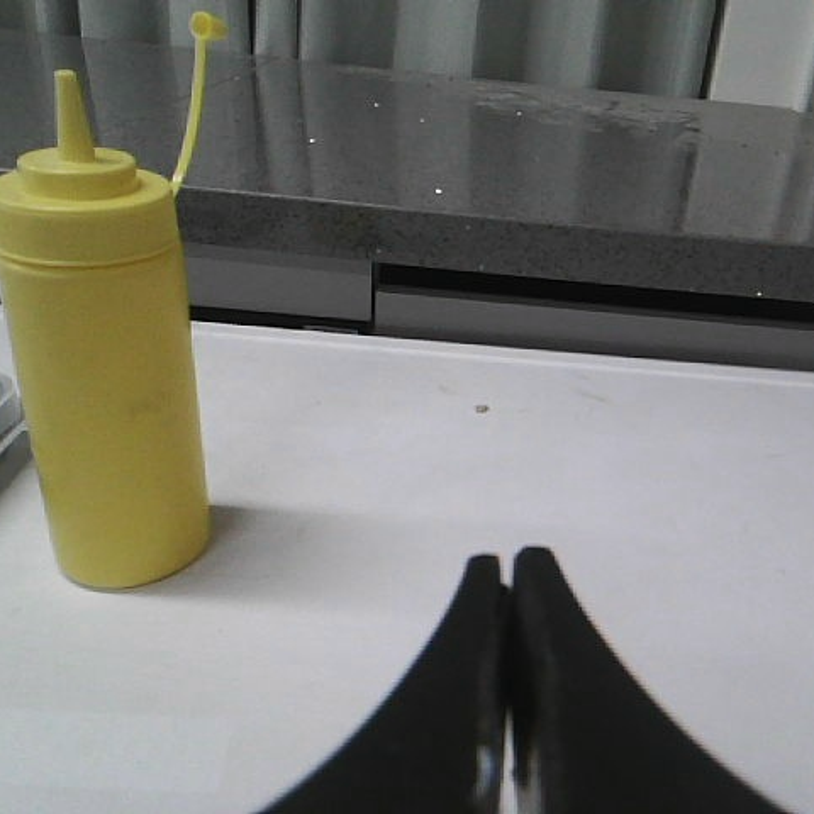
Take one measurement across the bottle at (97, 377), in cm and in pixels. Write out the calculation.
True span ≈ 17.7 cm
Edge pixels: (92, 139), (102, 588)
Apparent span = √((102 − 92)² + (588 − 139)²) = 449 px
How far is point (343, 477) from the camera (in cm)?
43.7
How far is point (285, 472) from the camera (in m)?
0.436
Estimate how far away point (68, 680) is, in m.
0.306
